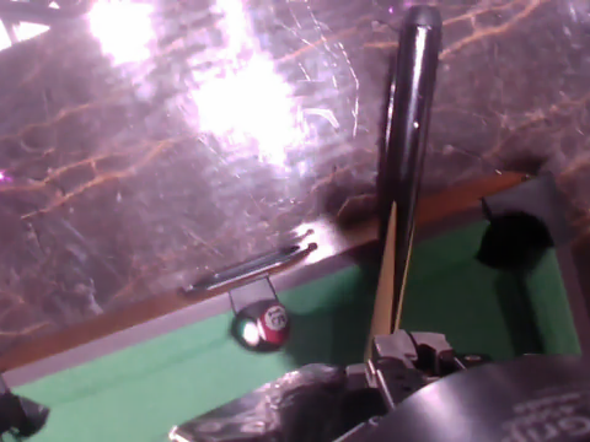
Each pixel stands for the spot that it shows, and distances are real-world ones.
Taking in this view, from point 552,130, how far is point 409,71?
102 millimetres

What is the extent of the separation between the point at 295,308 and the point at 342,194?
7.7 centimetres

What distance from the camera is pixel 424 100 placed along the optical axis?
0.309 m

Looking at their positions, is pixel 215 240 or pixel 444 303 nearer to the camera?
pixel 444 303

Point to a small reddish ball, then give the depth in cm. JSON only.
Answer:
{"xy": [268, 325], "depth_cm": 29.9}

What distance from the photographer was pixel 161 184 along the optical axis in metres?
0.330

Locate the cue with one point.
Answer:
(400,210)

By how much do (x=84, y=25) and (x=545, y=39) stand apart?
27.2 centimetres

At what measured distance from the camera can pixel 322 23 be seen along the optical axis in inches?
13.02

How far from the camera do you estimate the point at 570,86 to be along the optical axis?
13.32 inches

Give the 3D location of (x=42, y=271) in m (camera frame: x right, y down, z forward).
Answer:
(-0.146, 0.030, 0.329)

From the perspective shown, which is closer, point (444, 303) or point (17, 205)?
point (444, 303)

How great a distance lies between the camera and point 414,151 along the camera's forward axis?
0.997ft

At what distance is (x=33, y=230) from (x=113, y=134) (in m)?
0.072

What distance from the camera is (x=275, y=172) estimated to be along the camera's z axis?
33.3 cm

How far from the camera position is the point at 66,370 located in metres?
0.276

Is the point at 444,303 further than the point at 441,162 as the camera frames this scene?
No

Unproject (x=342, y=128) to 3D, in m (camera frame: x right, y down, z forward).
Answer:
(0.028, -0.056, 0.333)

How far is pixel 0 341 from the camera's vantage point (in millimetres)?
329
